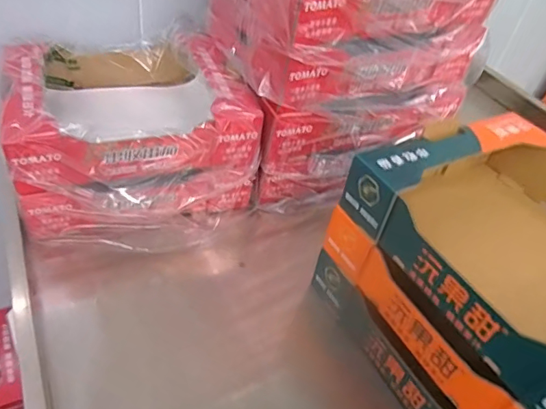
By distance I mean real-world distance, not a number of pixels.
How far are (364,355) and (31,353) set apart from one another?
0.48m

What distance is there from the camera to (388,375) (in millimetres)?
675

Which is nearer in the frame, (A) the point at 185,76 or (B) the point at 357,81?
(B) the point at 357,81

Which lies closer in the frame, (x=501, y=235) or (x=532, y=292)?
(x=532, y=292)

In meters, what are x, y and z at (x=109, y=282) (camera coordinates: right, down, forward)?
(-0.301, 0.144, 0.826)

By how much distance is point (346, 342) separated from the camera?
2.424ft

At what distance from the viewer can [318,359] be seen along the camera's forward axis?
2.366 ft

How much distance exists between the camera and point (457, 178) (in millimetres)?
752

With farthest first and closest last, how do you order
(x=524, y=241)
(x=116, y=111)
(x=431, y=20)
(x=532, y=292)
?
(x=116, y=111)
(x=431, y=20)
(x=524, y=241)
(x=532, y=292)

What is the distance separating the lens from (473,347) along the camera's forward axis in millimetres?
526

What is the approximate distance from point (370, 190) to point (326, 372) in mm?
293

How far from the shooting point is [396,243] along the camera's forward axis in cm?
59.2

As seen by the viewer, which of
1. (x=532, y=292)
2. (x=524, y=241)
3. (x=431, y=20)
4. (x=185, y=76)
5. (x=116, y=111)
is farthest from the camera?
(x=185, y=76)

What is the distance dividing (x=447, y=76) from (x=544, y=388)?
2.061ft

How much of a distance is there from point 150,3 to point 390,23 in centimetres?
50.5

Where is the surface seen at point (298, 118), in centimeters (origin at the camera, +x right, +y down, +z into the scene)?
(3.8, -13.9, 78.1)

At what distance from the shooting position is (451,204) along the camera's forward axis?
71.3 centimetres

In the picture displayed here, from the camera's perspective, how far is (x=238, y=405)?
0.65 m

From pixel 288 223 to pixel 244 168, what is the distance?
0.758 feet

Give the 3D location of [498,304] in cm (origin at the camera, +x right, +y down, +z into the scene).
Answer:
(26.8, 12.1, 59.1)

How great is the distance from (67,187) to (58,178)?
19mm

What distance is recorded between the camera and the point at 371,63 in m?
0.82
